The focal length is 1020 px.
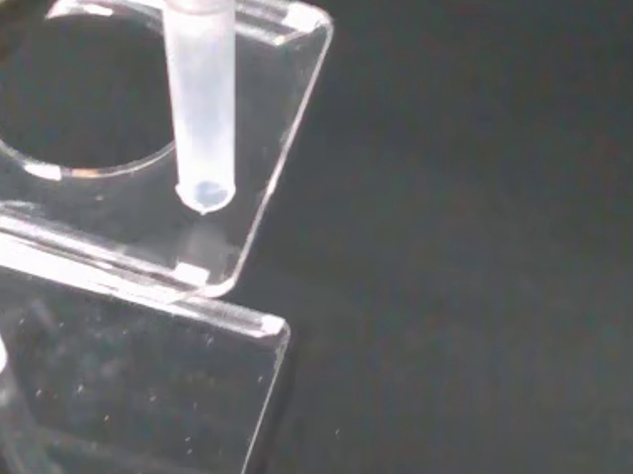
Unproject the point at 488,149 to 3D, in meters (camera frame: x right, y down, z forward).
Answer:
(0.075, -0.038, 0.442)

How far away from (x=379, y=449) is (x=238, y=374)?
5.9cm

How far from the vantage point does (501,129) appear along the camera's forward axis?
449 mm

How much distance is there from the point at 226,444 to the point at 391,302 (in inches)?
3.38

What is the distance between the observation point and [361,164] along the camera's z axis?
1.415ft

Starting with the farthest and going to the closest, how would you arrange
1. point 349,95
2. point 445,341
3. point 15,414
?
point 349,95, point 445,341, point 15,414

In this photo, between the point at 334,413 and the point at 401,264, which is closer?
the point at 334,413

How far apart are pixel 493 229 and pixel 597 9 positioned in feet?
0.47

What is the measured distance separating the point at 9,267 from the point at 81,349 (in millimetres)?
44

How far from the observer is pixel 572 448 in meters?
0.37

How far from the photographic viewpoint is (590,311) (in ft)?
1.32

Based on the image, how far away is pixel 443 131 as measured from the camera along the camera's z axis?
445 millimetres

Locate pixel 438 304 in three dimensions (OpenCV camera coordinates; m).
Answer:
(0.048, 0.027, 0.399)

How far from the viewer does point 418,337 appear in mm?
391

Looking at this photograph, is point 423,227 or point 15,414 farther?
point 423,227

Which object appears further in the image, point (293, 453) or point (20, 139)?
point (20, 139)

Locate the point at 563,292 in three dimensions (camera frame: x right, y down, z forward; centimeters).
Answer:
(10.0, 2.3, 40.7)

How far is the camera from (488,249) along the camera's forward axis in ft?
1.36

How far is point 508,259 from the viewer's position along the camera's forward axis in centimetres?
41.3

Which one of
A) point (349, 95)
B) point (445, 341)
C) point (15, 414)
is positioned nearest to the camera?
point (15, 414)

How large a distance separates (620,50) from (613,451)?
7.95 inches

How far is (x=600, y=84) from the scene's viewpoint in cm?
46.8

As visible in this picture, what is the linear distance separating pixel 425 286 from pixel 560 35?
0.16m
